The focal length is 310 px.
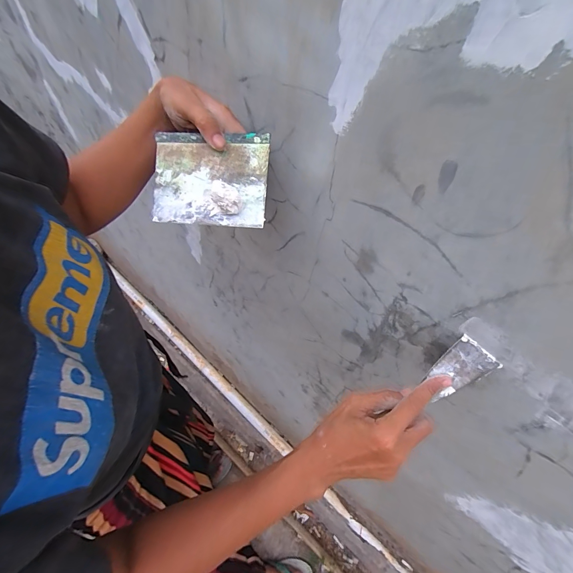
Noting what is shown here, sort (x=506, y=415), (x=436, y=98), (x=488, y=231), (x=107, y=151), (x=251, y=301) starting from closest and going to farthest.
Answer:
(x=436, y=98) < (x=488, y=231) < (x=506, y=415) < (x=107, y=151) < (x=251, y=301)

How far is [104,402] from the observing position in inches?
10.38

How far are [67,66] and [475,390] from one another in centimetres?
84.9

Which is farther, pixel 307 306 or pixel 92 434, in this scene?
pixel 307 306

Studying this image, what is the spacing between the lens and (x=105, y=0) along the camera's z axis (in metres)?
0.370

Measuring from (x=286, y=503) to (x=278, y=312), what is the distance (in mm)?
304

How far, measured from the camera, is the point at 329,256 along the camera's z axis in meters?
0.362

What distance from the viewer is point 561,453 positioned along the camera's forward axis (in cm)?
29.2

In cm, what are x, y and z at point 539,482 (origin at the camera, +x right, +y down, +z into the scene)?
(27.2, 21.0, 33.7)

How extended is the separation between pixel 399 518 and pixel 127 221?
3.553 feet

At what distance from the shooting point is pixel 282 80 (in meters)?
0.264

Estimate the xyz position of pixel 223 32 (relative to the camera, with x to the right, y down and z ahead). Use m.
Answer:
(-0.056, -0.225, 0.279)

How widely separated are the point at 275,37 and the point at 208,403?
49.37 inches

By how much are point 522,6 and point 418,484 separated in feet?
2.109

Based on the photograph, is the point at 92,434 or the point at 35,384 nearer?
the point at 35,384

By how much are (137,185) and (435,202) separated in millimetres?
361

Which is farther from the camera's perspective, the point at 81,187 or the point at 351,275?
the point at 81,187

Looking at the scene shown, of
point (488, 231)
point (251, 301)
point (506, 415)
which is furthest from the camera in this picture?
point (251, 301)

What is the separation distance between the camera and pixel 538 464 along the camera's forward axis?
0.322 meters

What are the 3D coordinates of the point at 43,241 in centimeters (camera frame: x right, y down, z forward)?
(-18.6, -3.4, 24.0)

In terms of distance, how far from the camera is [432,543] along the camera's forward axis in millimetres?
696

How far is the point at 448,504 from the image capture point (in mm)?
524

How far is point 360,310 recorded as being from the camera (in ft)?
1.247
